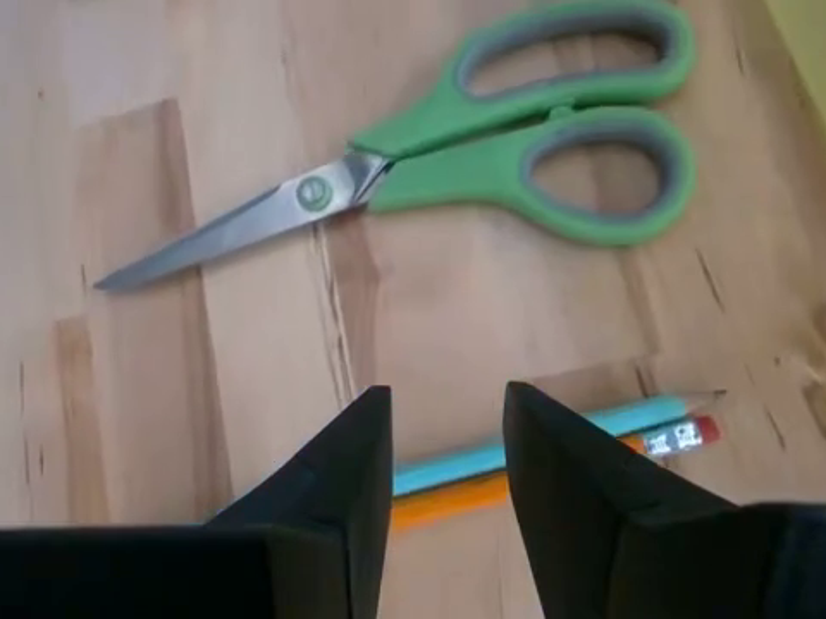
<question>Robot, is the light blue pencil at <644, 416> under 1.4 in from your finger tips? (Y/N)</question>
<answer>N</answer>
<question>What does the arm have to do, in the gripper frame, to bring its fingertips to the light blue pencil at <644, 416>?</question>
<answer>2.2 in to the right, 0.9 in down, 1.3 in forward</answer>
